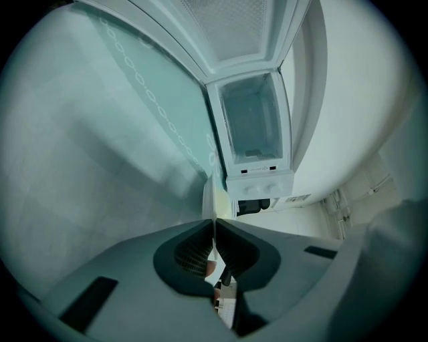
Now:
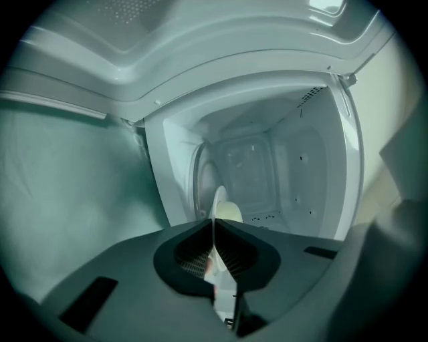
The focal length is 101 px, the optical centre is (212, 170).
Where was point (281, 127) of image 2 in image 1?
[263, 90]
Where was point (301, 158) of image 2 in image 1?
[271, 104]
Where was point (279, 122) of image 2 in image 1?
[262, 87]
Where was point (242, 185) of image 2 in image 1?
[243, 127]
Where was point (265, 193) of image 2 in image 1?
[258, 132]
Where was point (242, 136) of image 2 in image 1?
[243, 96]
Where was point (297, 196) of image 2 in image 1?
[273, 126]
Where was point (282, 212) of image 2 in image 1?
[268, 142]
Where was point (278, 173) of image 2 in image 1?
[265, 118]
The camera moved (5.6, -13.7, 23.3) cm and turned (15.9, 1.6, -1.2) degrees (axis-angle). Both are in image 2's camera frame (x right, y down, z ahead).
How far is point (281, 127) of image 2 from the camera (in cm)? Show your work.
In image 1: (263, 90)
Lens distortion: too large to triangulate
Estimated depth ≈ 19.5 cm
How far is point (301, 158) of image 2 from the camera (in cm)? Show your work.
In image 1: (271, 104)
Lens distortion: too large to triangulate
Estimated depth ≈ 15.7 cm
